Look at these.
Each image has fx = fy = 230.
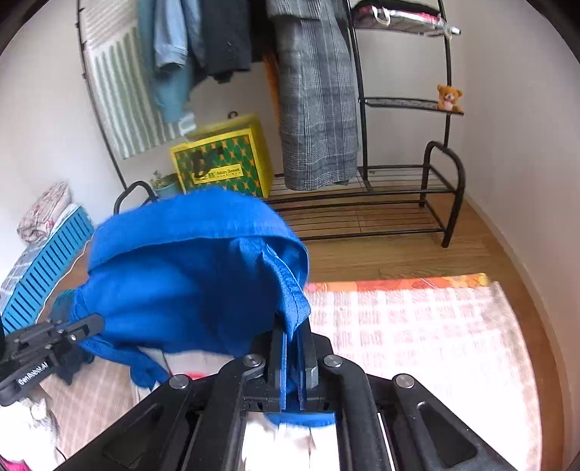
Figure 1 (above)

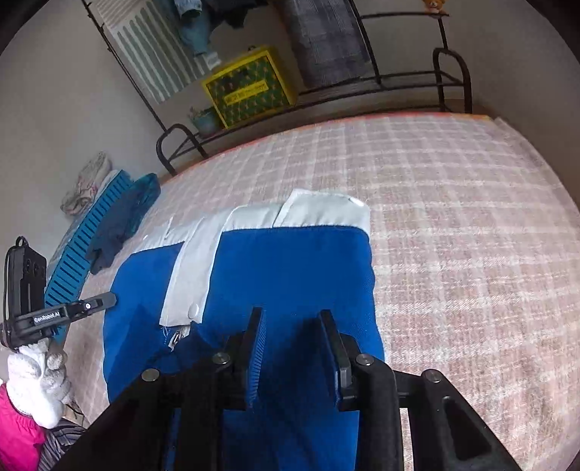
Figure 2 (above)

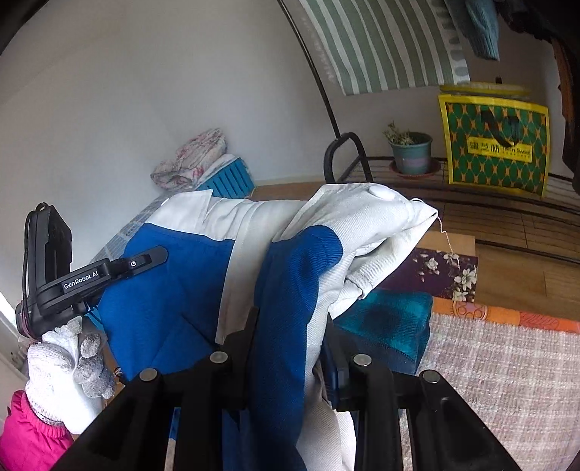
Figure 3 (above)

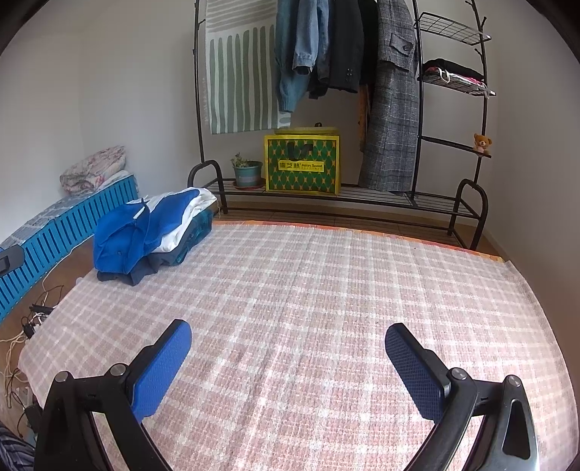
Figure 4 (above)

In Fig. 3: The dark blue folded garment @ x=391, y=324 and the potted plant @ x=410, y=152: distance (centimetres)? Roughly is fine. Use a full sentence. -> From the dark blue folded garment @ x=391, y=324 to the potted plant @ x=410, y=152 it is 62 centimeters.
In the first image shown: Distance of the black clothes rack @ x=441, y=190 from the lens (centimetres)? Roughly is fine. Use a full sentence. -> Seen from the camera, the black clothes rack @ x=441, y=190 lies at a depth of 74 centimeters.
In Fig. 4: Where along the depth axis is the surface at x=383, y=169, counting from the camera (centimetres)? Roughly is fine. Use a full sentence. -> The camera is separated from the surface at x=383, y=169 by 81 centimeters.
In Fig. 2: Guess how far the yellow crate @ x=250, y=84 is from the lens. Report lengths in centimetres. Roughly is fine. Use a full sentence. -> The z-distance from the camera to the yellow crate @ x=250, y=84 is 79 centimeters.
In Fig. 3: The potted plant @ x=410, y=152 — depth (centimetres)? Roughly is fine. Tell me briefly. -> The depth of the potted plant @ x=410, y=152 is 63 centimeters.
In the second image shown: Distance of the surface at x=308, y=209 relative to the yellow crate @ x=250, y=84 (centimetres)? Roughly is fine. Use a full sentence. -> The segment joining the yellow crate @ x=250, y=84 and the surface at x=308, y=209 has a length of 84 centimeters.
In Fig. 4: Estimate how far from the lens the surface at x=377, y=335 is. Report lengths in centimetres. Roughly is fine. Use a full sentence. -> Along the camera's viewing axis, the surface at x=377, y=335 is 29 centimeters out.
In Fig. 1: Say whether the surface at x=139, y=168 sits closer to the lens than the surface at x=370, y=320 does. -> no
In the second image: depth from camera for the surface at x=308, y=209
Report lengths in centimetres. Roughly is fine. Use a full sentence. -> The distance from the camera to the surface at x=308, y=209 is 20 centimeters.
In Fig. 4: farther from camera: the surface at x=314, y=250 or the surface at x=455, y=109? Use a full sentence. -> Checking the surface at x=314, y=250 against the surface at x=455, y=109, the farther from the camera turns out to be the surface at x=455, y=109.
